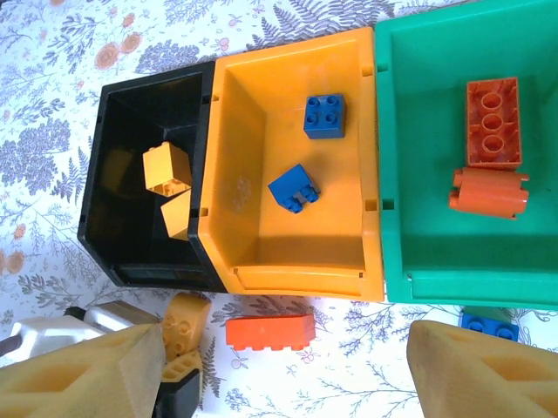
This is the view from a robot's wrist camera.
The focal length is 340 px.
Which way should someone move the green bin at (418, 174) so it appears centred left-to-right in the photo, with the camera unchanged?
Left
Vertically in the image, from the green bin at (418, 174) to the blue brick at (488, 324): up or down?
Down
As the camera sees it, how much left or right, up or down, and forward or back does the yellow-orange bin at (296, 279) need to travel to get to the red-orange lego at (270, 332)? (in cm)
1.9cm to the left, 4.2cm down, 1.1cm forward
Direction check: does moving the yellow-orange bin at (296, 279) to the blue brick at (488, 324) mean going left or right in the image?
Right
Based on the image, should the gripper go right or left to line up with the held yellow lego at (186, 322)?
Left
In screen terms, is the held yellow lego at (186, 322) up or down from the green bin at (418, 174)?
Down
